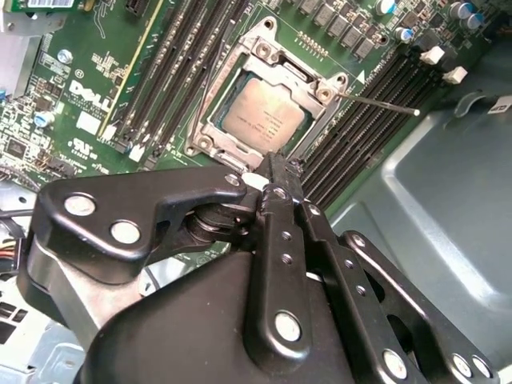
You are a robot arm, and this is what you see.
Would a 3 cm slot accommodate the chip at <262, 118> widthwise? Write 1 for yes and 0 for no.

0

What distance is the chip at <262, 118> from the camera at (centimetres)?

20.3 cm or so.

